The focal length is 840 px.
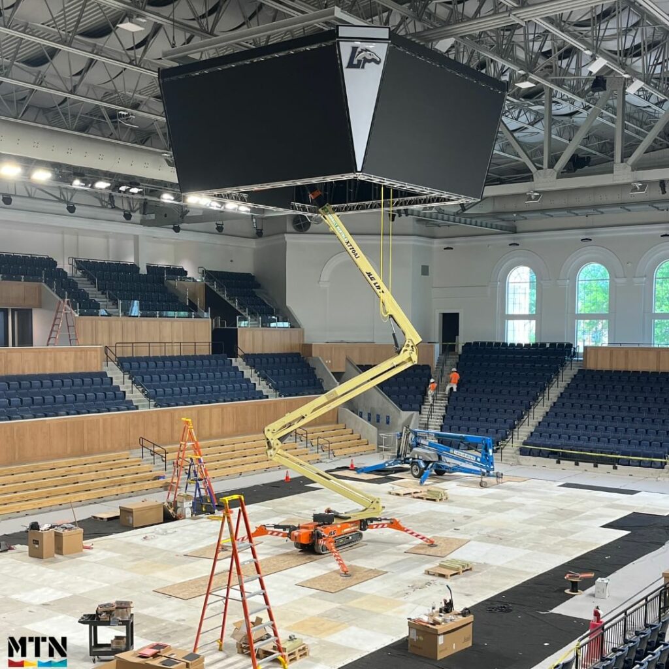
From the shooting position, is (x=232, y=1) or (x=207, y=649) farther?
(x=232, y=1)

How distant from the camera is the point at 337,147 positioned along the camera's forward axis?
51.1ft

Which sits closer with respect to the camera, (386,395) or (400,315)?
(400,315)

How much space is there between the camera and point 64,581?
18188 mm

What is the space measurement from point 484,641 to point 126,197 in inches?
1282

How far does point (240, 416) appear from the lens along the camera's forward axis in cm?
3456

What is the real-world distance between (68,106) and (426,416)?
21.7 metres

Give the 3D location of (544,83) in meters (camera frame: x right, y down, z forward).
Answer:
(5.90, -7.06, 23.62)

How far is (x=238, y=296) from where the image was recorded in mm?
43469

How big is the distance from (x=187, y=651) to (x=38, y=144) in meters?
18.3

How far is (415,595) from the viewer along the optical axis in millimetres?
17469

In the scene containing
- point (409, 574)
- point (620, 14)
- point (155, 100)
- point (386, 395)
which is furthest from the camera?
point (386, 395)

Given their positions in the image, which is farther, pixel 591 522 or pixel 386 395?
pixel 386 395

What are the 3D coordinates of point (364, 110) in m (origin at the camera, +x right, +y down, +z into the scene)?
(0.54, -4.04, 15.16)

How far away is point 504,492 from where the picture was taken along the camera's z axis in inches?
1138

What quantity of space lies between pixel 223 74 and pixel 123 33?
793 cm

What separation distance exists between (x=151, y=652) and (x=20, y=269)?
27.6 meters

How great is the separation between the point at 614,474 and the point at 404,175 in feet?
67.3

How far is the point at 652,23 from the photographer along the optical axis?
21906 mm

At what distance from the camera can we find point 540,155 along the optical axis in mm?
37094

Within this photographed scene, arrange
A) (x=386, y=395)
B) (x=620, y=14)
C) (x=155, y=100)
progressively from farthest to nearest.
(x=386, y=395)
(x=155, y=100)
(x=620, y=14)

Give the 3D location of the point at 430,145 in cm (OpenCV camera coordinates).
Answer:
(192, -377, 1677)

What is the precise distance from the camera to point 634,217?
133 ft
